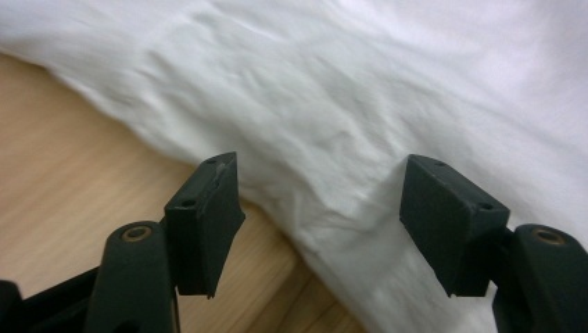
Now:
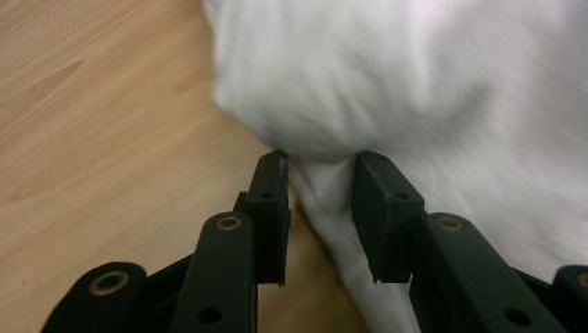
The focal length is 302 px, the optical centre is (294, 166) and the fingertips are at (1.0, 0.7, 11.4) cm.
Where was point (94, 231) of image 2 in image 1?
out of view
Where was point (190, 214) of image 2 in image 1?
out of view
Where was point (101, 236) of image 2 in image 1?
out of view
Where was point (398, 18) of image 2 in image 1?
[55, 32]
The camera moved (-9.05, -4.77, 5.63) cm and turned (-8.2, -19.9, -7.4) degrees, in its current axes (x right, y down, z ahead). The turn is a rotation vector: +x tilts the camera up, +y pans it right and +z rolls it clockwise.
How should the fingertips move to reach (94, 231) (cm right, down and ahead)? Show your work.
In image 1: out of view, so can't triangulate
Depth ≈ 12.6 cm
Right of the camera = (x − centre x) × depth ÷ focal length = (94 − 294) × 12.6 ÷ 302 = -8.3 cm
Down from the camera = (y − centre y) × depth ÷ focal length = (231 − 166) × 12.6 ÷ 302 = 2.7 cm
Offset = (right, down, depth) − fingertips = (-8.3, 2.7, 12.6) − (1.0, 0.7, 11.4) = (-9.3, 2.0, 1.2) cm
Between the fingers? no
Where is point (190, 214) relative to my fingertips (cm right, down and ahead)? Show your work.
In image 1: out of view, so can't triangulate
Depth ≈ 12.1 cm
Right of the camera = (x − centre x) × depth ÷ focal length = (190 − 294) × 12.1 ÷ 302 = -4.2 cm
Down from the camera = (y − centre y) × depth ÷ focal length = (214 − 166) × 12.1 ÷ 302 = 1.9 cm
Offset = (right, down, depth) − fingertips = (-4.2, 1.9, 12.1) − (1.0, 0.7, 11.4) = (-5.2, 1.2, 0.7) cm
Between the fingers? no
